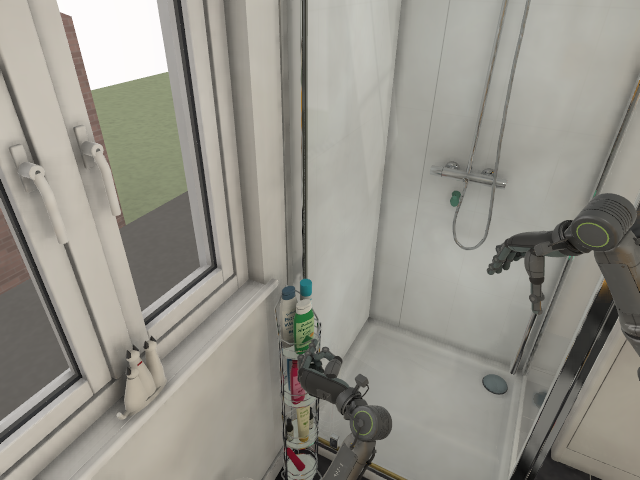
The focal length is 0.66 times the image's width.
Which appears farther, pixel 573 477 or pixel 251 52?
pixel 573 477

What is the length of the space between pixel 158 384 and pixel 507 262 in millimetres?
808

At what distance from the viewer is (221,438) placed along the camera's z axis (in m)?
1.252

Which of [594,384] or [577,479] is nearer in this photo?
[594,384]

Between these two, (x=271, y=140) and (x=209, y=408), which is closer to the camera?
(x=271, y=140)

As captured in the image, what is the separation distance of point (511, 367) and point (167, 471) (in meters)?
0.899

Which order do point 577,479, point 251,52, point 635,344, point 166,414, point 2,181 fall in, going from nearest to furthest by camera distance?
point 2,181 → point 635,344 → point 251,52 → point 166,414 → point 577,479

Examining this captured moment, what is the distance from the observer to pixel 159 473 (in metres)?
1.017

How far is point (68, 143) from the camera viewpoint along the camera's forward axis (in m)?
0.662

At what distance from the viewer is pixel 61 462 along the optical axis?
79.1 cm

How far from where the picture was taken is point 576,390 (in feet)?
3.607

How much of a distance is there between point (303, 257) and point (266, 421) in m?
0.636

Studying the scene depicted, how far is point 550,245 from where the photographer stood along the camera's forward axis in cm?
70.0

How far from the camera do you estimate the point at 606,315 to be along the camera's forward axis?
97.5 centimetres

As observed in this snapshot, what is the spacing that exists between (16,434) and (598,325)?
46.97 inches

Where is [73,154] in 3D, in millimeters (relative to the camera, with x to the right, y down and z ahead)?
(-386, -134, 675)

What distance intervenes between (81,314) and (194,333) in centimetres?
33.4

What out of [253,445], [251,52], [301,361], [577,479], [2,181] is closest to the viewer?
[2,181]

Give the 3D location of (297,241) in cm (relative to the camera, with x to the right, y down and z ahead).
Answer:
(-6.8, 0.5, 130.2)

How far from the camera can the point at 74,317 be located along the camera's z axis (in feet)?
2.506

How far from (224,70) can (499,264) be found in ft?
2.392

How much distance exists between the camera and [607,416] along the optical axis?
5.226 feet

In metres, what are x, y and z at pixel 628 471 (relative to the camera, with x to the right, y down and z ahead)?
(1.193, 0.895, 1.665)
